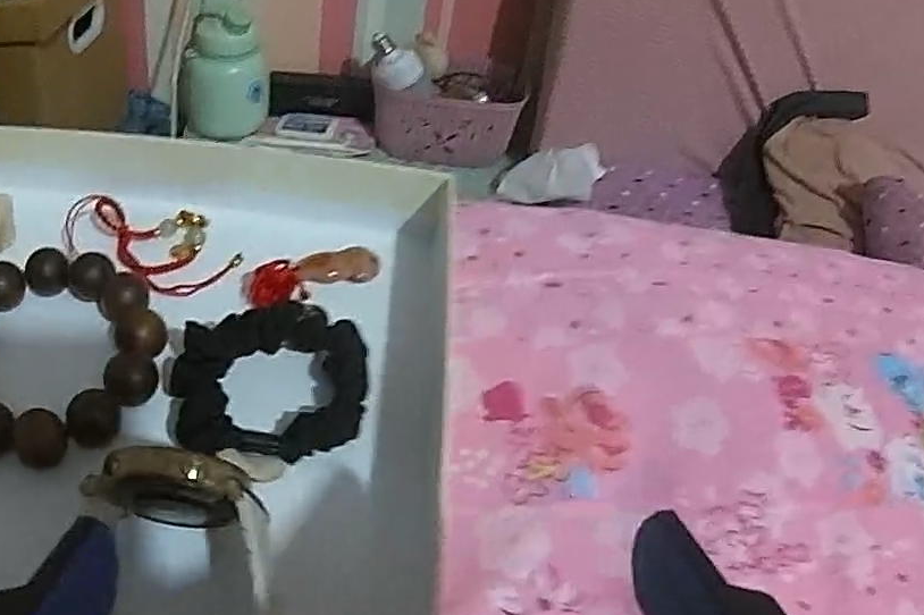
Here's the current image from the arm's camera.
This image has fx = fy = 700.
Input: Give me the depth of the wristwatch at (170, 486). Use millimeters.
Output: 174 millimeters.
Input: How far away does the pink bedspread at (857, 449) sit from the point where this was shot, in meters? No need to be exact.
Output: 0.23 meters.
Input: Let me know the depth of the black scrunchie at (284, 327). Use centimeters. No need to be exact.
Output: 24 centimeters.
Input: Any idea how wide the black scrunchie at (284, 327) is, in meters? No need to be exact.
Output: 0.07 meters.
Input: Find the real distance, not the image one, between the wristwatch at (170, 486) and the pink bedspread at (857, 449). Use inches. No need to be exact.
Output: 10 inches.
